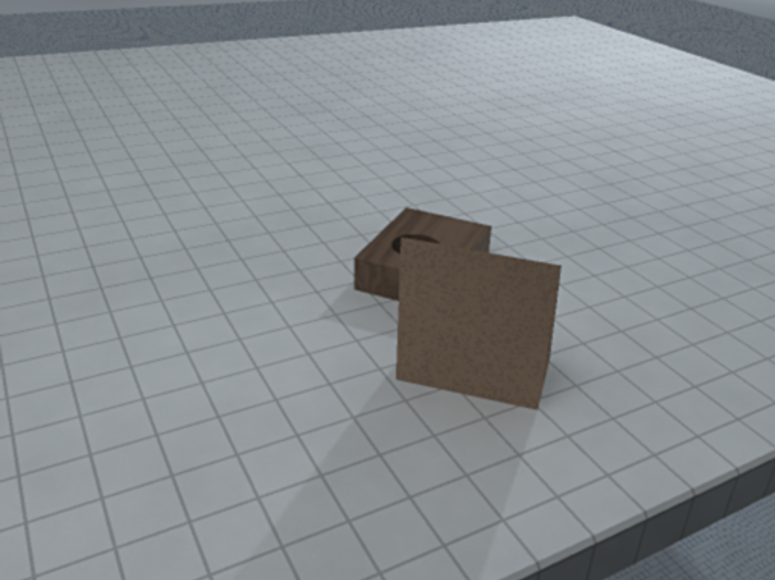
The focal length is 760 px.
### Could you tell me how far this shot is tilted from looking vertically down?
59 deg.

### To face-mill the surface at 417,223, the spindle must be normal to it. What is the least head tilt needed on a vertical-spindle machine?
0 deg.

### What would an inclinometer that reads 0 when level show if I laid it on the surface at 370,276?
90 deg.

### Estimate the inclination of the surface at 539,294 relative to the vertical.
0 deg.

